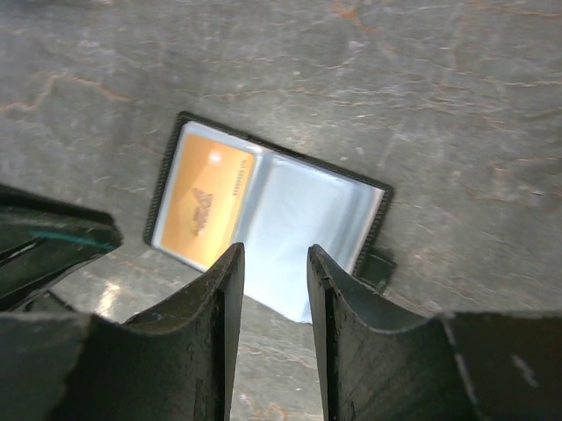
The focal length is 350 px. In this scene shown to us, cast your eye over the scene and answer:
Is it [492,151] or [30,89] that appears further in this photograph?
[30,89]

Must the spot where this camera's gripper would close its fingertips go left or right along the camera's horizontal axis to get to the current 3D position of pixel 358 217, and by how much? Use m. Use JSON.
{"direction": "right", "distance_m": 0.051}

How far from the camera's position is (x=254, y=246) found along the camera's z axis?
0.227 metres

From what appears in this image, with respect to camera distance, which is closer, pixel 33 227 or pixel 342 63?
pixel 33 227

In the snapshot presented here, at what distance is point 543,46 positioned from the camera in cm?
18.1

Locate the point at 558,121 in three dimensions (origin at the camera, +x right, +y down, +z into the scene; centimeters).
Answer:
(14.9, -4.8, 18.2)

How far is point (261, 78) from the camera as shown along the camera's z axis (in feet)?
0.747

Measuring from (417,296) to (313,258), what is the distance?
117mm

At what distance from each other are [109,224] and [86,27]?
0.177 metres

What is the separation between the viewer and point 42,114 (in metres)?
0.286

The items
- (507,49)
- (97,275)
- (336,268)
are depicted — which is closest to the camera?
(336,268)

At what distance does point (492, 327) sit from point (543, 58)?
0.212 m

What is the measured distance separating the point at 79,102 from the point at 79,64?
0.096 ft

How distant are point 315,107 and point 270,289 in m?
0.122

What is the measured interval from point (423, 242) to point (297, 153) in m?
0.096

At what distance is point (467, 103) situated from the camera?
19.4 centimetres

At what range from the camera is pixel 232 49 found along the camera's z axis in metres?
0.232

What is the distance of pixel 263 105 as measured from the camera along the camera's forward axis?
0.751 ft

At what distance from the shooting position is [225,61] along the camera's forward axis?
0.768ft

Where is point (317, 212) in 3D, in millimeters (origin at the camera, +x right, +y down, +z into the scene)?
(23, 1, 211)

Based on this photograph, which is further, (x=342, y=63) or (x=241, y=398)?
(x=241, y=398)

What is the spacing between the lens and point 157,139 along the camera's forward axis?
0.256 meters

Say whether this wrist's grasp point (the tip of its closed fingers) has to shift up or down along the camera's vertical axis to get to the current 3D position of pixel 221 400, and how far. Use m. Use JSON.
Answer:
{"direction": "down", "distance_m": 0.031}

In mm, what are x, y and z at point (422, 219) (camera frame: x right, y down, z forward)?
(86, 5, 206)

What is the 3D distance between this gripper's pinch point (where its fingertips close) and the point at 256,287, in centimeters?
9.0

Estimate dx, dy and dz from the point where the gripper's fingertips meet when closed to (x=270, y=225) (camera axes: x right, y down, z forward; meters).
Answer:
(-0.004, -0.009, 0.073)

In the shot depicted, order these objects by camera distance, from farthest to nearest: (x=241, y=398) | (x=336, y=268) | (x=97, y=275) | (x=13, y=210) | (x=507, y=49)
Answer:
(x=97, y=275), (x=241, y=398), (x=507, y=49), (x=13, y=210), (x=336, y=268)
